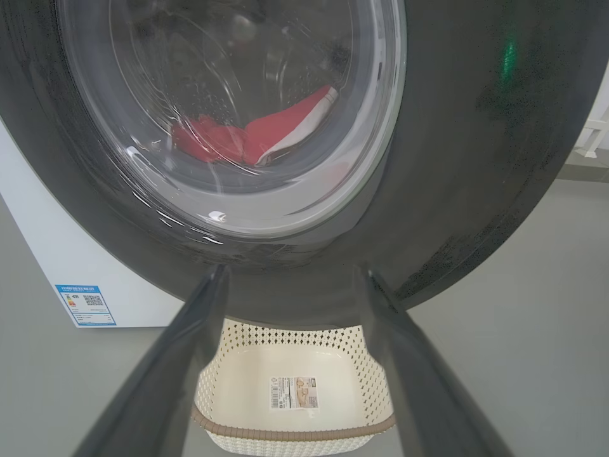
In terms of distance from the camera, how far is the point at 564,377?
587 mm

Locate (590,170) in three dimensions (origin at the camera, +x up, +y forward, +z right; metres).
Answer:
(0.246, 1.314, 1.213)

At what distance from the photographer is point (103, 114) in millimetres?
324

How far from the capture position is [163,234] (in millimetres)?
361

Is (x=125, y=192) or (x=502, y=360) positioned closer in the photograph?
(x=125, y=192)

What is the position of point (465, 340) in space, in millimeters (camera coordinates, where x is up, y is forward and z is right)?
(-223, 628, 321)

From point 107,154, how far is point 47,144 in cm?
5.6

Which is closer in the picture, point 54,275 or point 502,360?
point 54,275

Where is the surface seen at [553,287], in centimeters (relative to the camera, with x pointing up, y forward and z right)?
(-14.6, 77.8, 61.6)

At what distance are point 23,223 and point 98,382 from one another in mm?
277

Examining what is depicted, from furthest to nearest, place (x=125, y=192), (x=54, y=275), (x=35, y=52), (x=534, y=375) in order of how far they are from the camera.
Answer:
(x=534, y=375)
(x=54, y=275)
(x=125, y=192)
(x=35, y=52)

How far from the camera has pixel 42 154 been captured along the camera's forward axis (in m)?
0.30

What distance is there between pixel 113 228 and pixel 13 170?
0.14 meters

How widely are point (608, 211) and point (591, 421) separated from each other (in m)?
0.93

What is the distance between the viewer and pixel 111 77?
1.051 feet

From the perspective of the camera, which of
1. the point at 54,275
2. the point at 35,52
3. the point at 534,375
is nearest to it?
the point at 35,52

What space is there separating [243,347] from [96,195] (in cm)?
35.4

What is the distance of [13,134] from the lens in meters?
0.28

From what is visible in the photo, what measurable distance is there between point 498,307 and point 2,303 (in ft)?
3.40

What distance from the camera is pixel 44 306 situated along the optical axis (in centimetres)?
57.7

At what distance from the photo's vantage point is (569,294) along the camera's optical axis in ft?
2.49

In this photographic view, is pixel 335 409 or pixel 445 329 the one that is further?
pixel 445 329

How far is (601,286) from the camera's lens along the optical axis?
79.5cm
